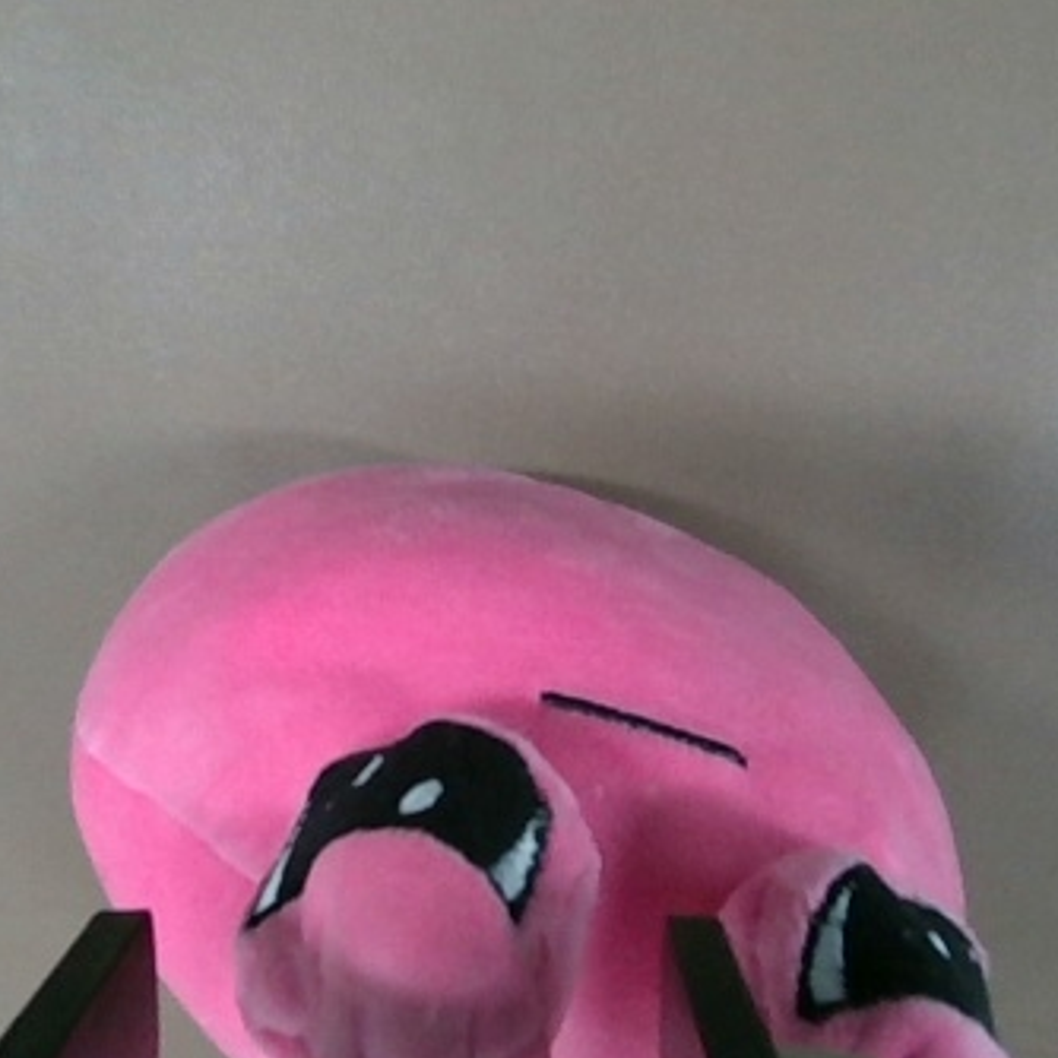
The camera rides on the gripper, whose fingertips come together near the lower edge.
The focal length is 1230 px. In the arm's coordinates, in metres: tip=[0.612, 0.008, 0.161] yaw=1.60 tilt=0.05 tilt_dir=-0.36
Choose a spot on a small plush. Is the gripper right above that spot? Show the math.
Small plush: at (432, 726)
Where the gripper would land: (404, 1013)
Offset right in the image ~ 0.004 m
Offset up in the image ~ 0.038 m
Image right, in the arm's axes = (cos(yaw), sin(yaw)) = (cos(1.60), sin(1.60)) = (-0.029, 1.000)
Image up, in the arm's axes = (-sin(yaw), cos(yaw)) = (-1.000, -0.029)
Move = offset right * image right + offset up * image up = 0.004 * (-0.029, 1.000) + 0.038 * (-1.000, -0.029) = (-0.038, 0.003) m
Target = tip + move = (0.612, 0.008) + (-0.038, 0.003) = (0.574, 0.011) m
Length of the move = sqrt((-0.038)**2 + 0.003**2) = 0.038 m
Lined up (within 0.02 m)? 0.038 >= 0.02, so no
